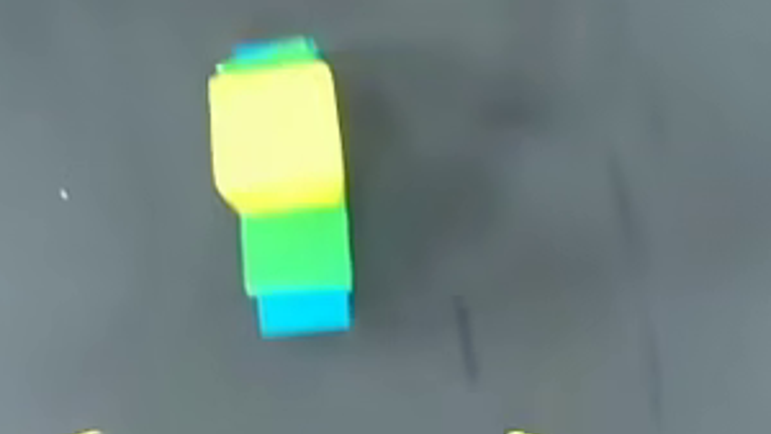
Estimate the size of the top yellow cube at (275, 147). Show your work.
True size ≈ 3.6 cm
Edge pixels: (266, 70), (284, 213)
Apparent size = √((284 - 266)² + (213 - 70)²) = 144 px
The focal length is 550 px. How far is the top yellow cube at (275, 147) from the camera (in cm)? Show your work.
Distance = focal length × true size / apparent size = 550 × 3.6 / 144 = 13.8 cm
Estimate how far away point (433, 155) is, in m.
0.214
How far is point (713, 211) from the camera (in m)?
0.205
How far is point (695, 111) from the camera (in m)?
0.210
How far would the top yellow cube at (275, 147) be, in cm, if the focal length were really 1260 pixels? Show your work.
Distance = focal length × true size / apparent size = 1260 × 3.6 / 144 = 31.5 cm
